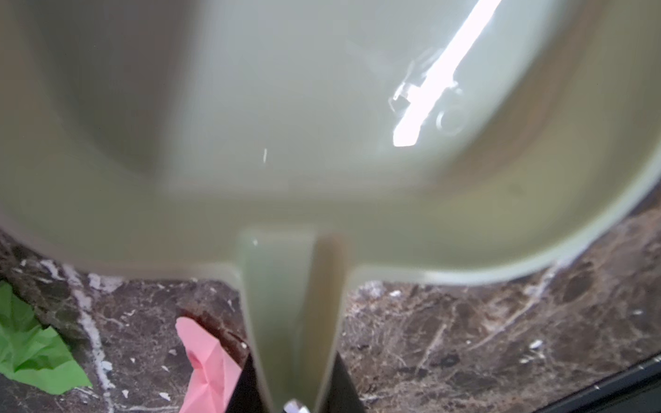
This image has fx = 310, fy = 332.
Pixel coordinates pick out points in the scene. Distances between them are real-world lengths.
Query: If I drew a straight line from the spot at [216, 352] to the spot at [311, 378], how long would it be?
Result: 7.7 centimeters
Query: Depth reading at the spot at [635, 288]?
Result: 12.1 centimeters
Query: For the log: distance between the spot at [173, 133] and the spot at [146, 40]?
Result: 2.0 centimeters
Query: What distance is the spot at [311, 378] from the camera at?
Result: 7.4 centimeters
